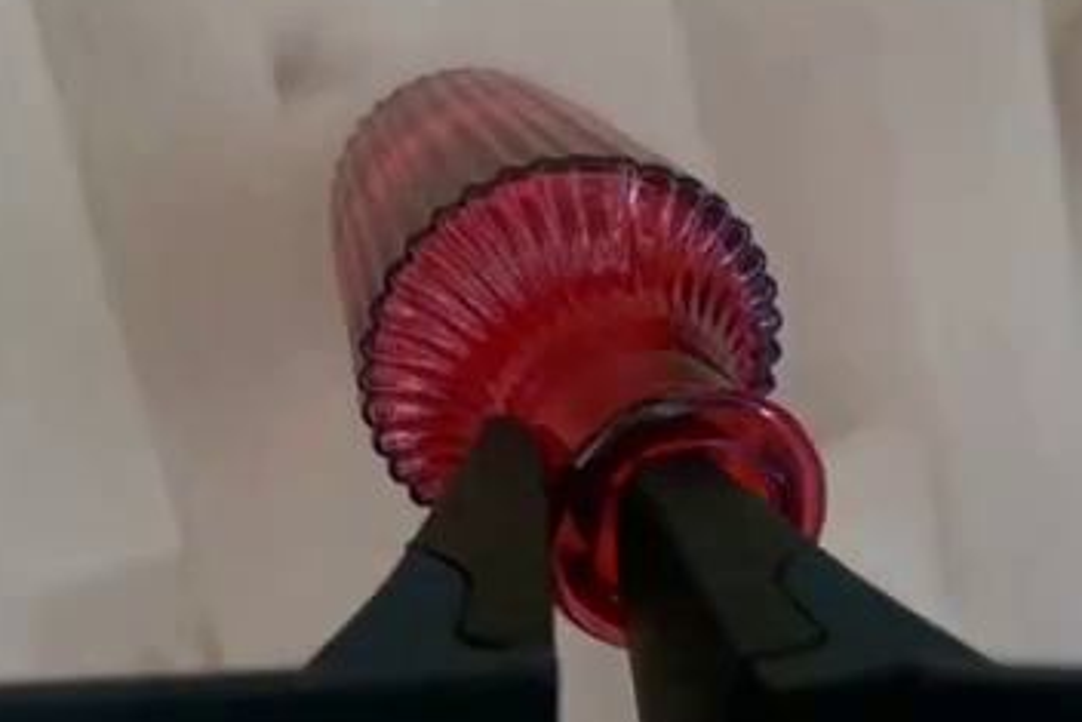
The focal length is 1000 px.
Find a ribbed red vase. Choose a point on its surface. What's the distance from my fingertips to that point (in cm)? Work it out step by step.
Where the fingertips would meet: pixel (564, 478), depth ≈ 10.9 cm
Ribbed red vase: pixel (554, 284), depth ≈ 11.9 cm
Forward = object depth − fingertip depth = 11.9 − 10.9 = 1.0 cm
Right of the fingertips ≈ 0.0 cm
Down from the fingertips ≈ -2.1 cm
Distance = √(forward² + right² + down²) = √(1.0² + 0.0² + (-2.1)²) = 2.3 cm
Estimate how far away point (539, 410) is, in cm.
11.1
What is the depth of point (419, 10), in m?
0.226
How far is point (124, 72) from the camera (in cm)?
21.8
